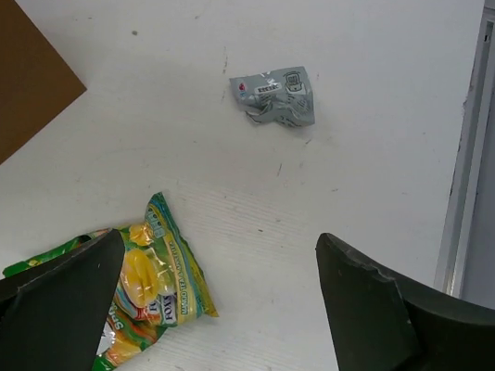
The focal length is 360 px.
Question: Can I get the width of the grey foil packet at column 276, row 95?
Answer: around 7.8 cm

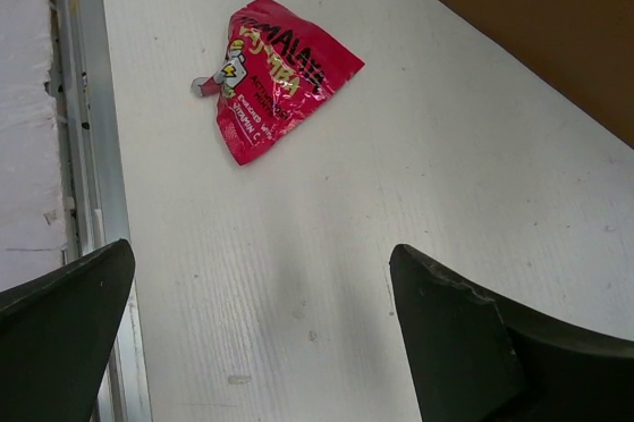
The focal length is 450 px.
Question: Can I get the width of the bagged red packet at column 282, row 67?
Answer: around 8.7 cm

